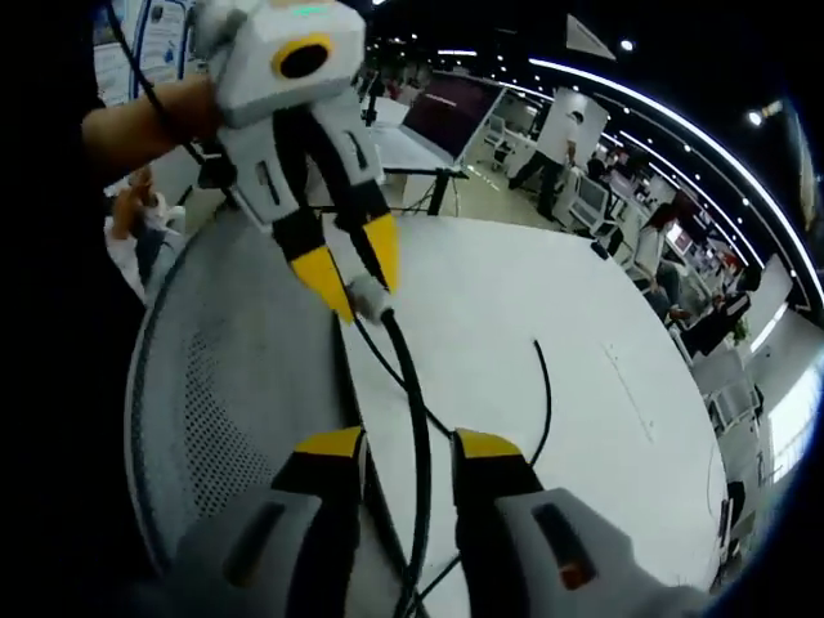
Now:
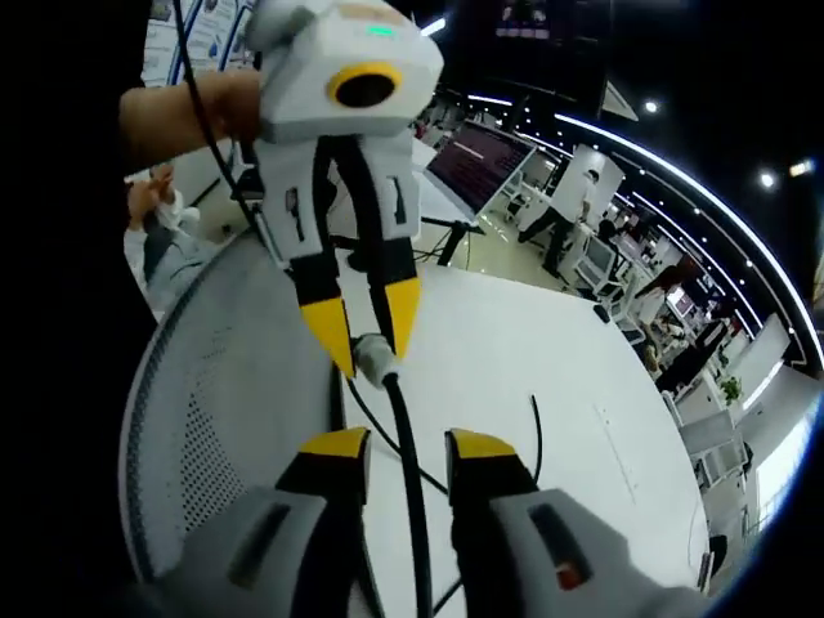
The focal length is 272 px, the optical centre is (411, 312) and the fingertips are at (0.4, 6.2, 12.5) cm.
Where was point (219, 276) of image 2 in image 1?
[202, 251]
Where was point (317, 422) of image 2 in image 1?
[324, 384]
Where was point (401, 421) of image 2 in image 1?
[402, 356]
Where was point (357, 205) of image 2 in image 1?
[320, 164]
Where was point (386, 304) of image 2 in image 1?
[368, 243]
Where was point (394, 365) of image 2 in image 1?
[388, 300]
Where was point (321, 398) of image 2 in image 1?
[325, 356]
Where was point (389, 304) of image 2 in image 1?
[371, 242]
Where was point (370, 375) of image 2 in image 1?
[368, 315]
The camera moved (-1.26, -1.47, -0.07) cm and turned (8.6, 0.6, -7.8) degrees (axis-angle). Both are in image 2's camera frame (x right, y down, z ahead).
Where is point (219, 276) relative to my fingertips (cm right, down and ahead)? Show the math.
In image 1: (202, 251)
Lens distortion: too large to triangulate
Estimated depth: about 14.8 cm
Right of the camera: about -12.8 cm
Down from the camera: about -2.4 cm
From the fingertips = (right, down, depth) - fingertips = (-12.8, -2.4, 14.8) - (0.4, 6.2, 12.5) = (-13.2, -8.6, 2.3) cm
If I closed now, would that point be between the fingertips? no
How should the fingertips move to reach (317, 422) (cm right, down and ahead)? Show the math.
In image 1: (324, 384)
Lens distortion: too large to triangulate
Estimated depth: about 29.3 cm
Right of the camera: about -11.3 cm
Down from the camera: about 13.2 cm
From the fingertips = (right, down, depth) - fingertips = (-11.3, 13.2, 29.3) - (0.4, 6.2, 12.5) = (-11.7, 7.0, 16.8) cm
If I closed now, would that point be between the fingertips? no
